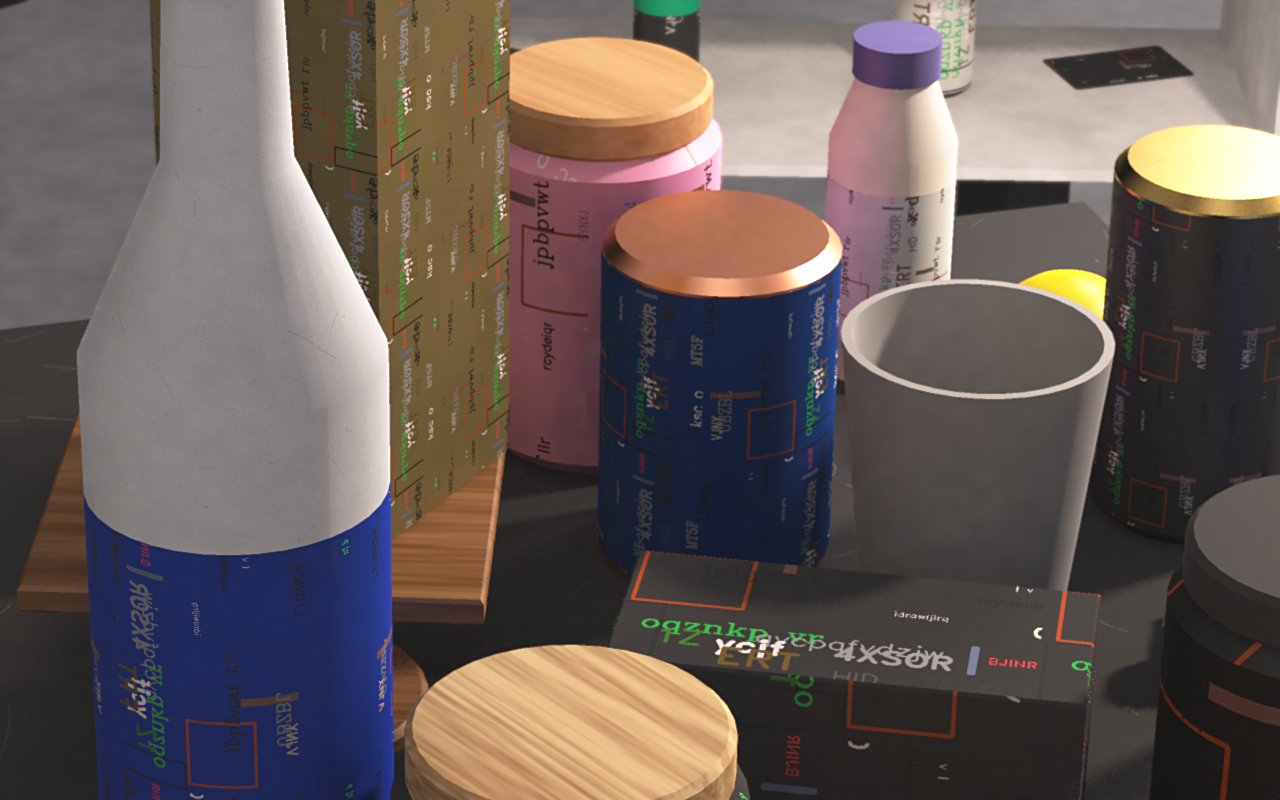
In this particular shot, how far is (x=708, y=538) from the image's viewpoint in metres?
1.24

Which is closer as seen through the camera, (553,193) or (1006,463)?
(1006,463)

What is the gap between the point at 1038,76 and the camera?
2.63 metres

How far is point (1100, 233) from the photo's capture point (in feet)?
4.94

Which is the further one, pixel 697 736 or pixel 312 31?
pixel 312 31

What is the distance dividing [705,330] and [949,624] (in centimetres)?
14.9

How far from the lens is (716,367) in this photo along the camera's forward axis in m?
1.21

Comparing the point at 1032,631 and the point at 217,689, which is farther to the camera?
the point at 1032,631

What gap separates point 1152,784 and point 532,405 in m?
0.30

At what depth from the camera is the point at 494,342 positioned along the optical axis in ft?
3.78

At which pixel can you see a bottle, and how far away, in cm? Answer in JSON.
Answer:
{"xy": [891, 166], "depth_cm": 134.9}

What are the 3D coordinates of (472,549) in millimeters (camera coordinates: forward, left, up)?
(1124, 47, -42)

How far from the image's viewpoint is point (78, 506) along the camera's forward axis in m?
1.14

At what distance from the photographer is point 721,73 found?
8.601 feet

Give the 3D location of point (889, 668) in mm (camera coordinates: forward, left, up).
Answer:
(1081, -67, -72)

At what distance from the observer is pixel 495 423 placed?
1.17 meters

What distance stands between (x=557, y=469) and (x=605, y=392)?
88 millimetres

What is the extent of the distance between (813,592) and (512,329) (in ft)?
0.73
